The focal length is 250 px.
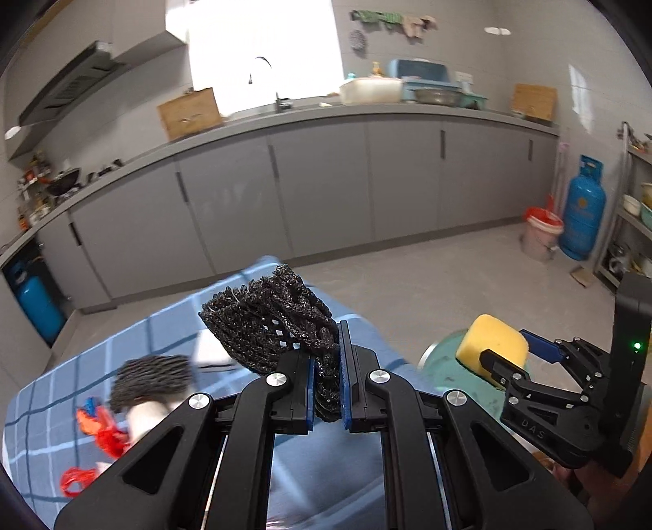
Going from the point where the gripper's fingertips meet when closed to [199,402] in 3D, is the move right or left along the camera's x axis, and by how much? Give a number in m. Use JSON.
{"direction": "left", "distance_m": 0.037}

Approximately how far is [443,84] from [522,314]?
125.7 cm

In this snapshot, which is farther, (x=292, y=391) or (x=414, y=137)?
(x=414, y=137)

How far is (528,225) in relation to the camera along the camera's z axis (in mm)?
1084

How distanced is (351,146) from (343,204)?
281 millimetres

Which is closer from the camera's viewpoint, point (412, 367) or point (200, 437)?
point (200, 437)

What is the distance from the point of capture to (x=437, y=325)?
0.91 m

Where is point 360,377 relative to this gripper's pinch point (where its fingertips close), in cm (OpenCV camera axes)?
(1.3, 0.3, -5.0)

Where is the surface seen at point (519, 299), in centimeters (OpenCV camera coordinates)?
(92.5, 14.9, 91.7)

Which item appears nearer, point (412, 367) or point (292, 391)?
point (292, 391)

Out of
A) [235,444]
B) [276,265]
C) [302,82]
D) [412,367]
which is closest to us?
[235,444]

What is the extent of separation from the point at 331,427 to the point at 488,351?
0.555 feet

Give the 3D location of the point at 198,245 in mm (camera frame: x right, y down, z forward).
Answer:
(-621, -111, 1147)

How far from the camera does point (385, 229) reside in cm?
129.0

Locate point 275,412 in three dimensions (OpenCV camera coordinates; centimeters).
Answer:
(-1.4, 4.4, 6.7)

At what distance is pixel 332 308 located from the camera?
0.37m

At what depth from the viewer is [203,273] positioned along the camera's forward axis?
4.060ft

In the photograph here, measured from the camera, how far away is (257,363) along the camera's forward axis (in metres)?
0.12

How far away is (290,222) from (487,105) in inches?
75.52

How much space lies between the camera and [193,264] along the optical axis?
119.7 cm

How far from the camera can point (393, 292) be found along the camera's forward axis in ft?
3.61

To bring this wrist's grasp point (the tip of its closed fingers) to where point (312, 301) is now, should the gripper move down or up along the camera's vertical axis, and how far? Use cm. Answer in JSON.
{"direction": "up", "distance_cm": 1.9}

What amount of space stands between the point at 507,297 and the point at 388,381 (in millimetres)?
1217

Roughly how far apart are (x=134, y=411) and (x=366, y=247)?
1.26m

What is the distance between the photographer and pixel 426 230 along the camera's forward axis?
4.399 ft

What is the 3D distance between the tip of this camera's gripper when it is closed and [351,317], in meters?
0.23

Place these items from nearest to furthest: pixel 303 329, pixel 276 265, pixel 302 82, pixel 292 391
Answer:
pixel 292 391 → pixel 303 329 → pixel 276 265 → pixel 302 82
